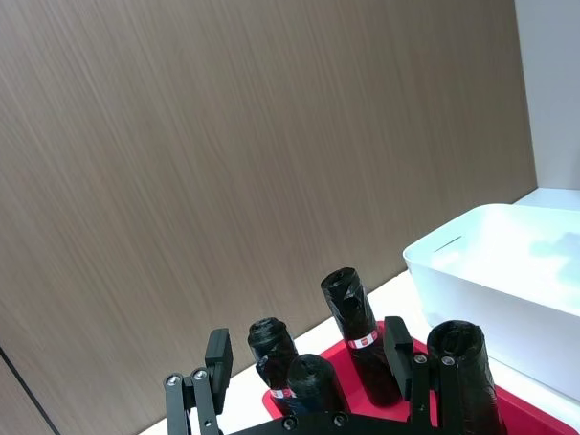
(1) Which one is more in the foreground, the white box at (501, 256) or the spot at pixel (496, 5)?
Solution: The white box at (501, 256).
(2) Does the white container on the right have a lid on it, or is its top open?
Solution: Its top is open, with no lid on it.
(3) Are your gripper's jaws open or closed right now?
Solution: The jaws are open, spread apart from each other.
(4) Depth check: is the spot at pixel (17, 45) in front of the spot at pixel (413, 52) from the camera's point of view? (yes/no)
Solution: Yes.
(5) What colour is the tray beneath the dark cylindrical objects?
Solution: Red
